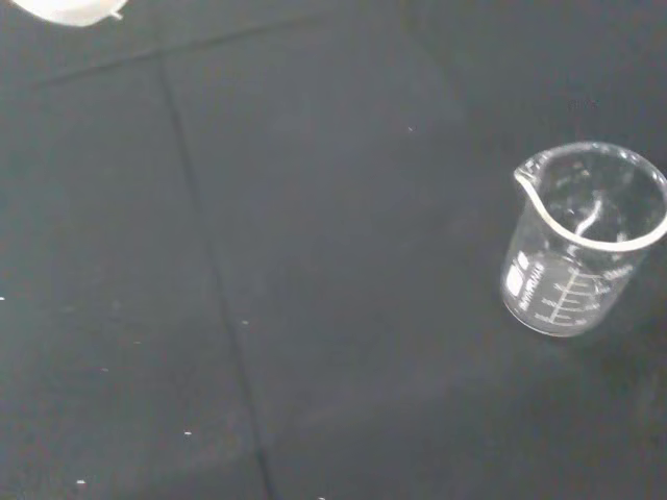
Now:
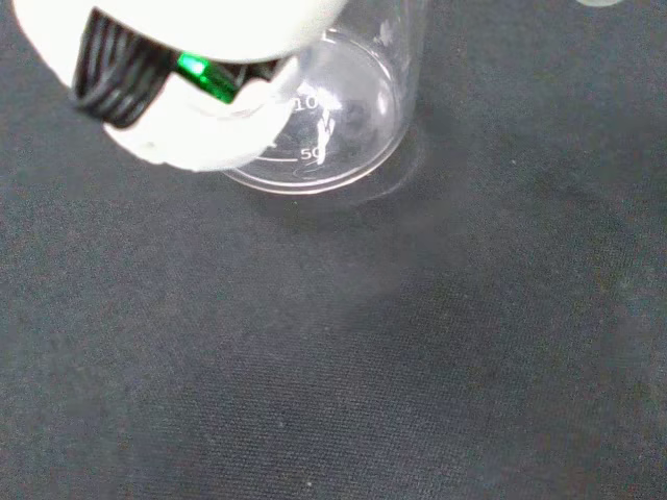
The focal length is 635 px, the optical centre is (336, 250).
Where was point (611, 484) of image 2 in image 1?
[617, 467]
